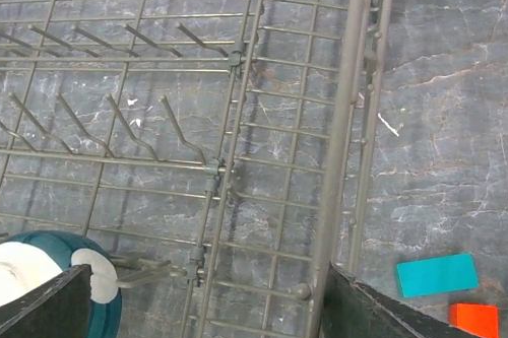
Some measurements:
Compute the depth of the dish rack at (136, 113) in camera coordinates.
44.2 centimeters

Where does the dish rack sit, left or right, with respect to the gripper?
left

